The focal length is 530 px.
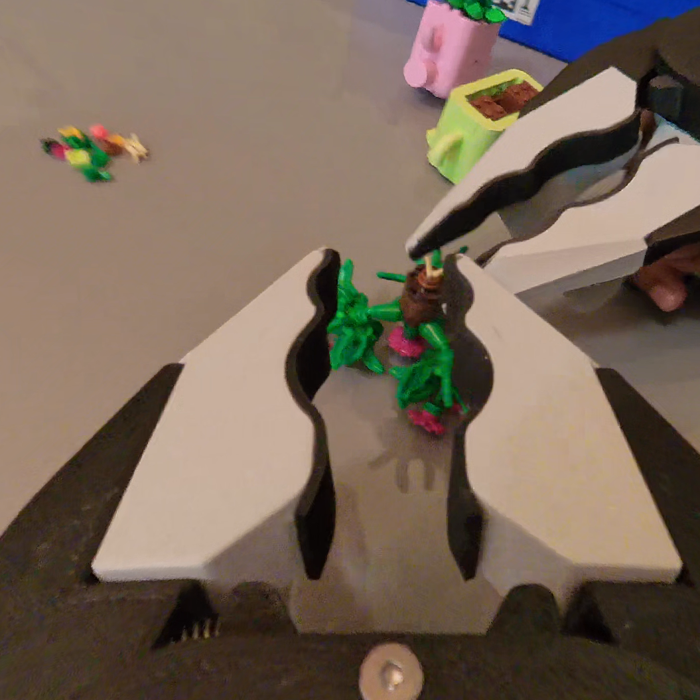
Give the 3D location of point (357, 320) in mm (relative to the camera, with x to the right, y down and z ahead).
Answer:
(4, -13, 197)

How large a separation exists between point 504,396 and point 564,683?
0.044m

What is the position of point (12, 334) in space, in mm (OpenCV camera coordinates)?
(-118, -8, 204)

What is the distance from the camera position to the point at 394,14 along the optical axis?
41.0cm

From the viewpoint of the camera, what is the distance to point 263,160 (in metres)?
0.280

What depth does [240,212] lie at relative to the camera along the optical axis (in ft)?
0.838

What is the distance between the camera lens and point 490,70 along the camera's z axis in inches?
14.78

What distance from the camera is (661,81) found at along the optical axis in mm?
171

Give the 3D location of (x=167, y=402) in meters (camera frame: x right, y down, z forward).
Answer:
(-0.029, 0.007, 0.091)

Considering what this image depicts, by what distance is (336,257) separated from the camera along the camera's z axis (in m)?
0.135

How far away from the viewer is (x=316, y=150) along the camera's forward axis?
0.291 meters

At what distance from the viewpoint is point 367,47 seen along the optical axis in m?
0.371

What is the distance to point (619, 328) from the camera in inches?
9.57

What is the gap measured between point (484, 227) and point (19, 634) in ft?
0.834
